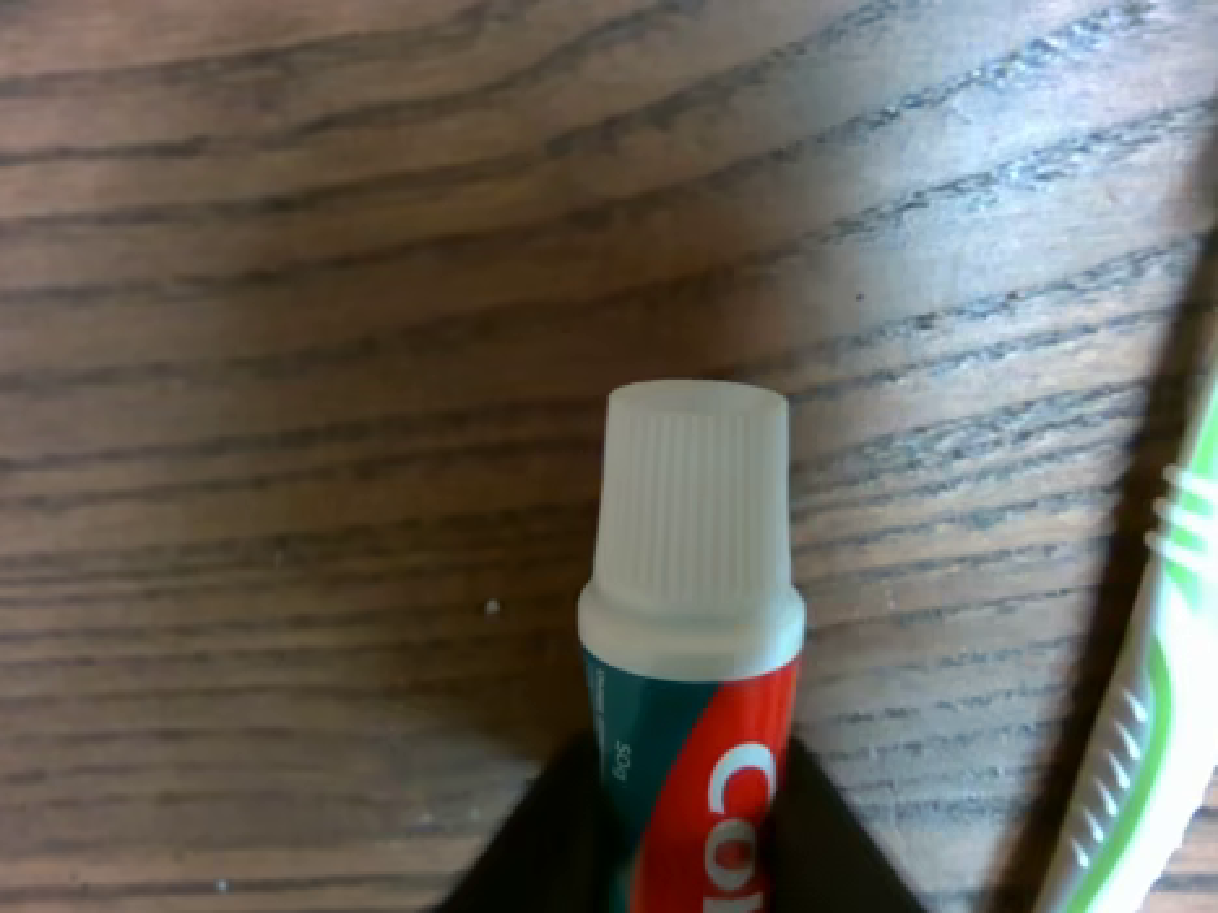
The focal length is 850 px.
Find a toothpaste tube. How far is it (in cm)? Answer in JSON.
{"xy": [688, 609], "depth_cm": 7.2}
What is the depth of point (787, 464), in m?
0.082
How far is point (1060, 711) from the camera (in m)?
0.096
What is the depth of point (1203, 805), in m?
0.098
